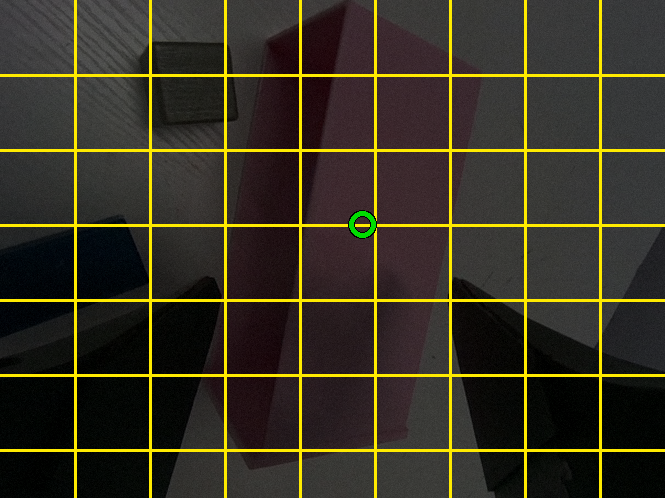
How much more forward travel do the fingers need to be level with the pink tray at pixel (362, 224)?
2.4 centimeters
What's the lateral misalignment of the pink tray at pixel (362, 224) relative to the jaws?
1.0 centimeters right
